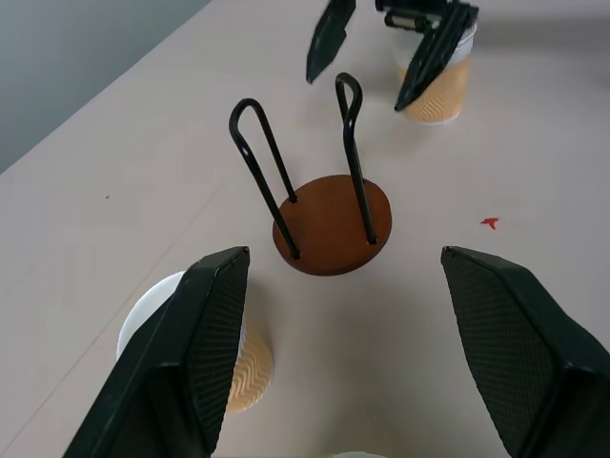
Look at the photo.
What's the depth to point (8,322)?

0.387 m.

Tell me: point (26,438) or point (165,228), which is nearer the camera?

Point (26,438).

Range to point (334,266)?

0.303 m.

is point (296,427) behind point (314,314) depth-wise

No.

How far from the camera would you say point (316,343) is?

0.277 m.

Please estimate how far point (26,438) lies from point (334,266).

0.286 m.

